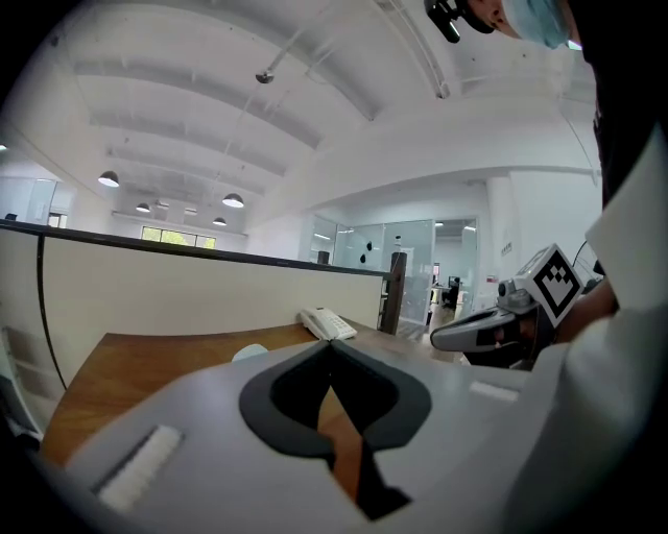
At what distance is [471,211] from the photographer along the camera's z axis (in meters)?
2.523

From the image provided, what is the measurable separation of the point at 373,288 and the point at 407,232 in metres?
3.098

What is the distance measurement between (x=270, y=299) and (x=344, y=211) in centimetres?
450.4

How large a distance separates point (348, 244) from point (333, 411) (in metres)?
4.800

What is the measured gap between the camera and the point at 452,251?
3.208 metres

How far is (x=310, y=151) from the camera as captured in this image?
325.4 cm

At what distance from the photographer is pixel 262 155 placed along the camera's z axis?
3.279 metres

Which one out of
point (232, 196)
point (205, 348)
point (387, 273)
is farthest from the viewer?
point (232, 196)

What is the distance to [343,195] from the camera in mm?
2480

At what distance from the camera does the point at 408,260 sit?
355.5 centimetres

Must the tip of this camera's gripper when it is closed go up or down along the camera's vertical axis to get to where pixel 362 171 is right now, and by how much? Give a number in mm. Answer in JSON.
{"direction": "up", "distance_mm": 1526}

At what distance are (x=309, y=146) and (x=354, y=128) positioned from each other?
1.080 metres

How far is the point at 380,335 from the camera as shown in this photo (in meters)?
0.652

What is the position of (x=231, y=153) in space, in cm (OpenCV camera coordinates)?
(-234.1, -263.7, 289.9)

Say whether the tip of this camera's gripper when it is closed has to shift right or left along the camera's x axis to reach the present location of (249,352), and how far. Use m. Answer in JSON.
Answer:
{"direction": "left", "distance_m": 0.184}

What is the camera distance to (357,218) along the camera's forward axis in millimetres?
4567

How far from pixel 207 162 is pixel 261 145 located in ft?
5.144

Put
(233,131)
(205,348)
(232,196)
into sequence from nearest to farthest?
(205,348)
(233,131)
(232,196)

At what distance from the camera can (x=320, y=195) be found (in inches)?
114.83

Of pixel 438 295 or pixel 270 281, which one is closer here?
pixel 270 281

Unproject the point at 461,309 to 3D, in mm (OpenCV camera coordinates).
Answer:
(2867, 967, 2786)

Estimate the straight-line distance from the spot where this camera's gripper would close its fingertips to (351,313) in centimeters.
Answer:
91.8

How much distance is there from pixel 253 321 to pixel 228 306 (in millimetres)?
115

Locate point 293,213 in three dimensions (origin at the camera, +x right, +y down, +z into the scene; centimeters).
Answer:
(-88.6, -126.1, 366.9)

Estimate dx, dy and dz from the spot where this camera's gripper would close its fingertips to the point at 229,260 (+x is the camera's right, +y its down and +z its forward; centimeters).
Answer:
(-34.9, -7.0, 36.8)

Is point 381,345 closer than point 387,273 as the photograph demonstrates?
Yes

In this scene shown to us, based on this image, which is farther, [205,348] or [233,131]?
[233,131]
